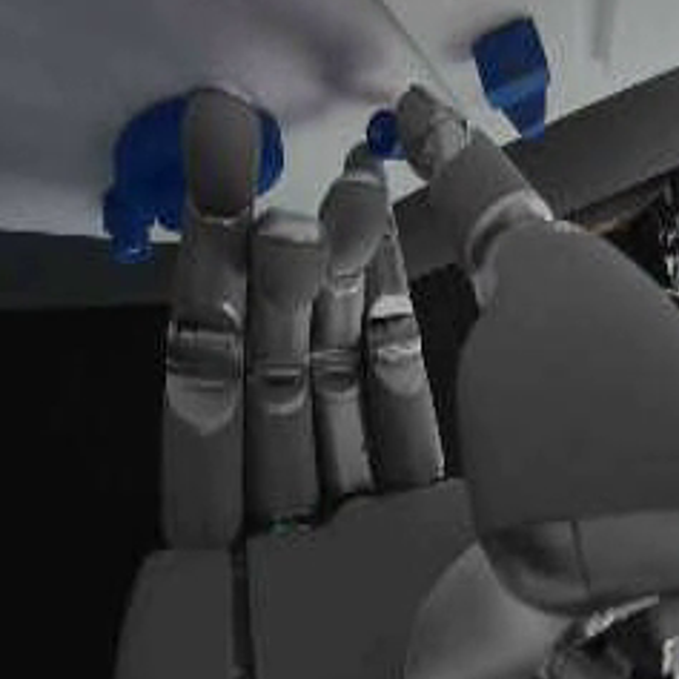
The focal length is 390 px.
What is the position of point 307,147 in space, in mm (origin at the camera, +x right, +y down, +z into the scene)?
(-15, -64, 155)

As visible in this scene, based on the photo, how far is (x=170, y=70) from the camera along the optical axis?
0.310ft

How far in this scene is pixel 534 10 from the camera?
9.0 centimetres

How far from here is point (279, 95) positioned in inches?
4.67

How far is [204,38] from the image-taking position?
88mm

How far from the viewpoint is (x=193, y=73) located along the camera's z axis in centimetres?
9.9

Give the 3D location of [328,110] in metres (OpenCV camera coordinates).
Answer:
(-0.007, -0.067, 0.133)

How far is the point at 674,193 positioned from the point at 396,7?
1499mm

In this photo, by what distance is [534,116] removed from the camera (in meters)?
0.120

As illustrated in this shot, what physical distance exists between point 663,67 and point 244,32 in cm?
21.4

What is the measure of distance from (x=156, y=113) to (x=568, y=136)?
0.255 meters

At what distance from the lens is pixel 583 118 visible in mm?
196

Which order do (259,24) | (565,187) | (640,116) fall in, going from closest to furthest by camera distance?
1. (259,24)
2. (640,116)
3. (565,187)

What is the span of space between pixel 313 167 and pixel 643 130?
287mm

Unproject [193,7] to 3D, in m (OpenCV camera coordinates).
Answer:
(-0.040, -0.062, 0.078)

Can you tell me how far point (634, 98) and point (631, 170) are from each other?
0.258 metres

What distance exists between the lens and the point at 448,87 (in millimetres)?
124

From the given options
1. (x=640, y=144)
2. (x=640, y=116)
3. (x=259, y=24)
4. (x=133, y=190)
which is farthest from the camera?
(x=640, y=144)

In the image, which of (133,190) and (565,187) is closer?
(133,190)

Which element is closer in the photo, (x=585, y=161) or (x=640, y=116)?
(x=640, y=116)

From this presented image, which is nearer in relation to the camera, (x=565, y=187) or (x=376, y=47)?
(x=376, y=47)

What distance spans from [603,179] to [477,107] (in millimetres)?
347

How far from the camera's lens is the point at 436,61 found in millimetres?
107
